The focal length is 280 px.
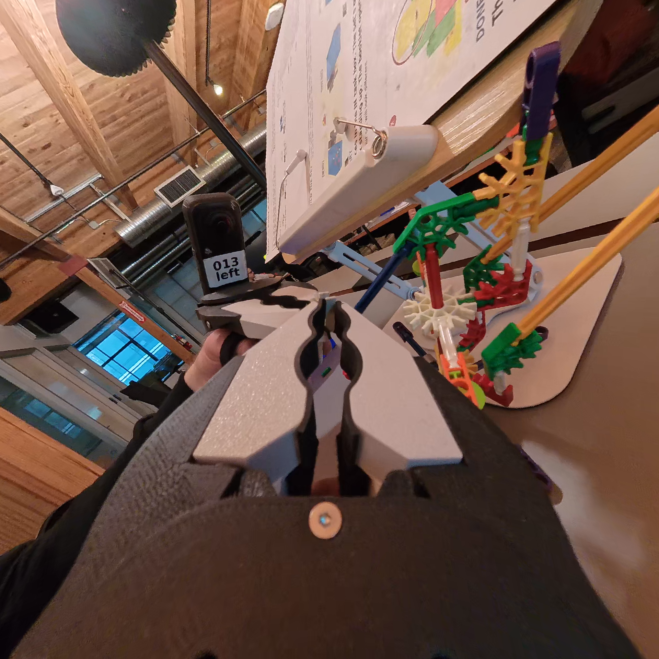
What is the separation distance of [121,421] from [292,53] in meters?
5.510

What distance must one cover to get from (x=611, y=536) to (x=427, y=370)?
11.6 centimetres

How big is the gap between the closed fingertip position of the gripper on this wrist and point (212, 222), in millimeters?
150

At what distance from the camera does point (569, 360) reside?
0.178 meters

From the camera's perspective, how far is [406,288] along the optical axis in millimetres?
347

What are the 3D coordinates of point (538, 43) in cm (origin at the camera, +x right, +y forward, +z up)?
(6.7, 8.9, 9.2)

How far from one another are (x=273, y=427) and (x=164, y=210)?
5.242 m

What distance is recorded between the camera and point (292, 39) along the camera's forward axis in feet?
0.996

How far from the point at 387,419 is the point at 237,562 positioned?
0.044 m

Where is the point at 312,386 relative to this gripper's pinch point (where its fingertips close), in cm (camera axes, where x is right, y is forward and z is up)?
(-2.7, 26.3, -10.0)

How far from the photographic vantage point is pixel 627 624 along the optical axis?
9.9 cm

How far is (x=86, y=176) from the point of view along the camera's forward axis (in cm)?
374.6

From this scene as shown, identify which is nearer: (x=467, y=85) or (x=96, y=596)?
(x=96, y=596)

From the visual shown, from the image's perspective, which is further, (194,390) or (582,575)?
(194,390)

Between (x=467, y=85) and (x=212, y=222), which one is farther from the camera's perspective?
(x=212, y=222)

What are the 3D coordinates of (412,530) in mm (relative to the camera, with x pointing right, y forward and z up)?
(15, 48, -35)

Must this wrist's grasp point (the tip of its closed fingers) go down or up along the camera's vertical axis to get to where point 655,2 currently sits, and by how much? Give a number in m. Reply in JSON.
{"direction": "up", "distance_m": 0.842}

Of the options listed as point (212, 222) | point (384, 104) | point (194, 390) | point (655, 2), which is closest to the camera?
point (384, 104)

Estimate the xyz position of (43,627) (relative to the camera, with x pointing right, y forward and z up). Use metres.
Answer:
(-0.042, 0.041, -0.044)

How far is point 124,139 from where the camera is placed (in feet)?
12.132

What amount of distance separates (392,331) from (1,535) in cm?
83.8

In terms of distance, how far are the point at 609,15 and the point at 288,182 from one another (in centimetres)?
113.6

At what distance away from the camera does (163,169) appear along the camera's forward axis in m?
4.712

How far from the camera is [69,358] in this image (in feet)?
16.327

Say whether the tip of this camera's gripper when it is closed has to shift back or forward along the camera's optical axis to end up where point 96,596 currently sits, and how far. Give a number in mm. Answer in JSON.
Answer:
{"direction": "back", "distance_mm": 111}

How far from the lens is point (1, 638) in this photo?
0.244 metres

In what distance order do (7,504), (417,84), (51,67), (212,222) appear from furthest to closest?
(51,67) > (7,504) > (212,222) > (417,84)
